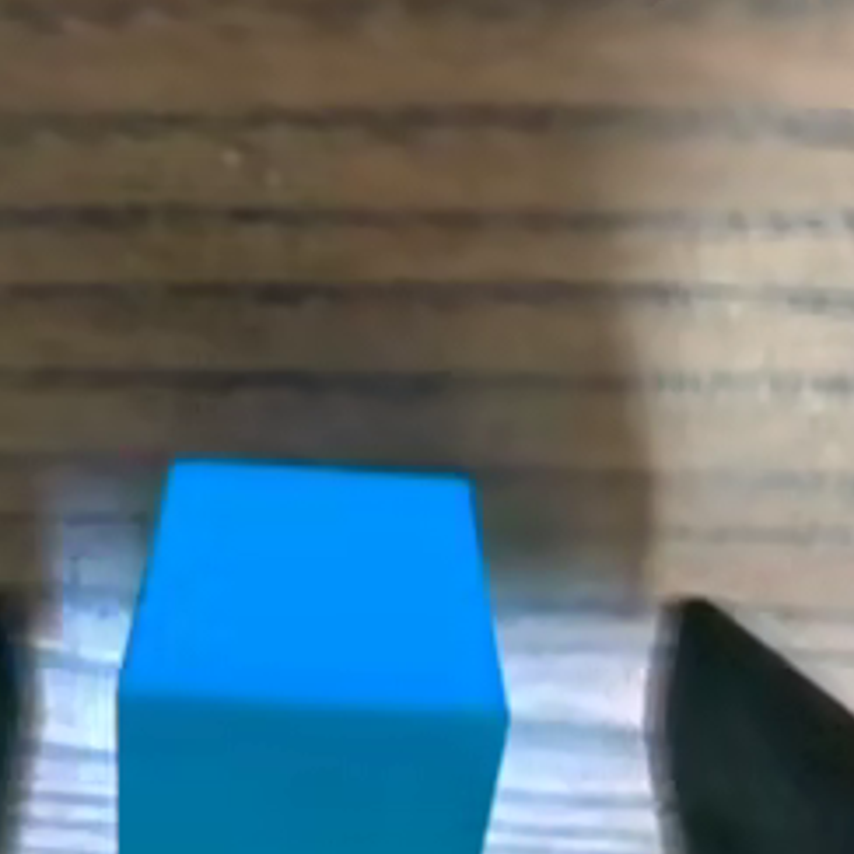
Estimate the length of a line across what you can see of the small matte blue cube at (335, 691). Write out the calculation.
True size ≈ 2.6 cm
Opposite edges: (120, 691), (502, 691)
Apparent size = 502 - 120 = 382 px
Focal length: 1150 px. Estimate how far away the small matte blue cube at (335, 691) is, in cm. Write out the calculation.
Distance = focal length · true size / apparent size = 1150 · 2.6 / 382 = 7.8 cm
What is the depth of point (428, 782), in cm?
7.0
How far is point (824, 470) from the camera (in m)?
0.104
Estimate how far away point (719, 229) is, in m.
0.094
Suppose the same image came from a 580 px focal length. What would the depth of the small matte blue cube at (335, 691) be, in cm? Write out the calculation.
Distance = focal length · true size / apparent size = 580 · 2.6 / 382 = 3.9 cm
